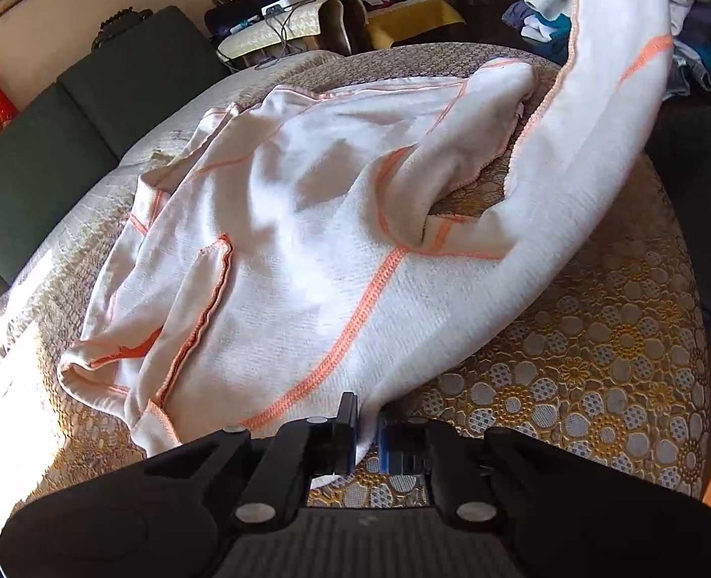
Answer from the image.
**Question:** What's the 3D distance the spot at column 156, row 357 to the spot at column 245, row 357?
**Answer:** The distance is about 7.0 centimeters.

**Question:** Depth of the spot at column 141, row 146 from the viewer?
**Answer:** It's roughly 109.1 centimeters from the lens.

**Question:** Going by depth from the camera, is the spot at column 567, row 266 the nearer one relative to the spot at column 156, row 357?
**Answer:** Yes.

**Question:** Find the depth of the spot at column 153, row 120.
**Answer:** About 124.6 centimeters.

**Question:** Are the camera and the spot at column 306, row 354 separated by more than 40 centimeters?
**Answer:** No.

